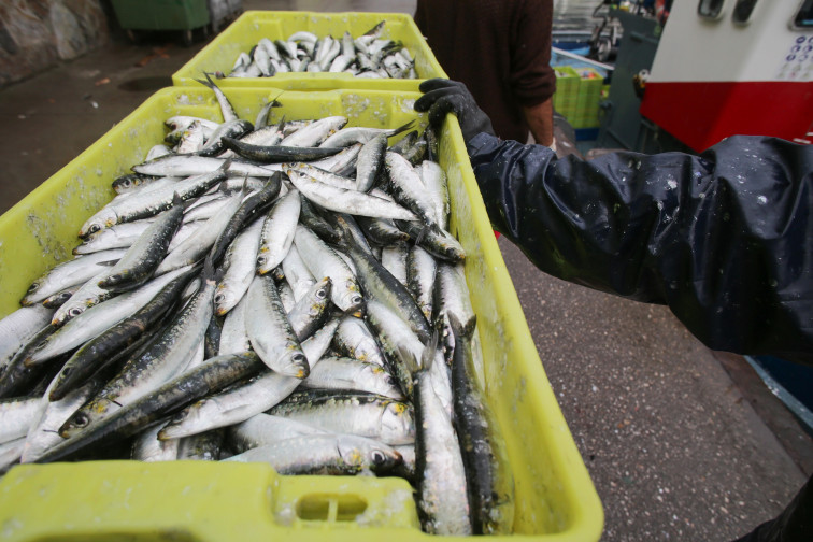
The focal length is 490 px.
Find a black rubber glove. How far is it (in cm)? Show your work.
Pixel: (455, 104)
Edges: (419, 86), (495, 133)
Size in the image = √((495 − 419)² + (133 − 86)²) = 89 px
Physical size ≈ 14.9 cm
Distance = focal length × physical size / size in the image = 490 × 14.9 / 89 = 82.0 cm
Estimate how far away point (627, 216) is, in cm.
57.2
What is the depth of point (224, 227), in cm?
70.4
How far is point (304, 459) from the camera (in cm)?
49.4
